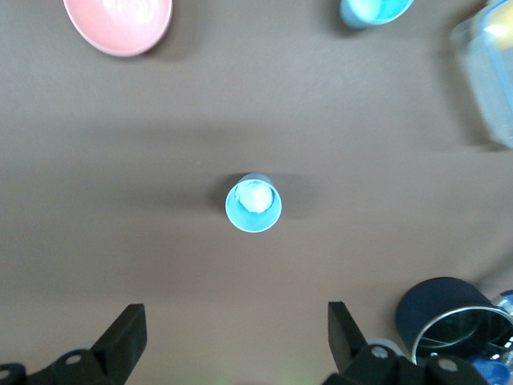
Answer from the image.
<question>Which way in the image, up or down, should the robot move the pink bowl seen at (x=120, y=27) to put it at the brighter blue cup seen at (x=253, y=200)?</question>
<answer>down</answer>
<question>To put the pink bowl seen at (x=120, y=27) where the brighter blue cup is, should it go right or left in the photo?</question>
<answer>right</answer>
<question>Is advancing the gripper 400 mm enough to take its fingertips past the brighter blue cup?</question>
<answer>yes</answer>
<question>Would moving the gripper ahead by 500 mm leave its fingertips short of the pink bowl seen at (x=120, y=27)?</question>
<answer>no</answer>
